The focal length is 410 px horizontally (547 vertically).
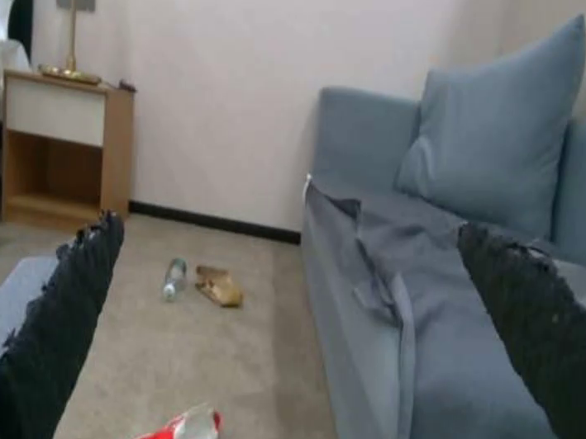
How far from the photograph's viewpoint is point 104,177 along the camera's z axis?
1498mm

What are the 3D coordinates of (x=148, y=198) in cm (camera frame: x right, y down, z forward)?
(-68.8, -7.6, 187.8)

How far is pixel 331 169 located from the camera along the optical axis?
1.773 m

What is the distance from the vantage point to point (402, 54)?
74.38 inches

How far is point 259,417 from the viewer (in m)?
0.871

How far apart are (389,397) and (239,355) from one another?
633mm

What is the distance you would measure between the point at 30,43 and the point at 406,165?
169.3 cm

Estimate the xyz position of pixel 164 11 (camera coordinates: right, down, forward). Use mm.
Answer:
(-581, -702, 1783)

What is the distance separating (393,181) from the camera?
1.765 meters

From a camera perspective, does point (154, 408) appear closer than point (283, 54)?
Yes

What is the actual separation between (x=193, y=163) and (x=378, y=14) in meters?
0.974

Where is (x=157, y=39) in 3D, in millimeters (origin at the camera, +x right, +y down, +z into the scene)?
(-616, -615, 1796)

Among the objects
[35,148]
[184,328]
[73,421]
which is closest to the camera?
[73,421]

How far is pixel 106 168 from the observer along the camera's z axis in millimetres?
1502

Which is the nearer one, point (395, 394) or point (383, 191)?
point (395, 394)

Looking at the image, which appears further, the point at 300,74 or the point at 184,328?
the point at 300,74

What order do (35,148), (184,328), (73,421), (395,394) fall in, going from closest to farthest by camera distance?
(395,394) → (73,421) → (184,328) → (35,148)

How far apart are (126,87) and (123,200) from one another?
0.368 m

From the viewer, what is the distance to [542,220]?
1.228 m

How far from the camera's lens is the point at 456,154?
4.706ft

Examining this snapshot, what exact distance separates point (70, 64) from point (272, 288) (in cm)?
102.5

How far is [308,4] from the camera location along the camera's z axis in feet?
5.991

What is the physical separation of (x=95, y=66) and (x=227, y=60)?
1.993 ft
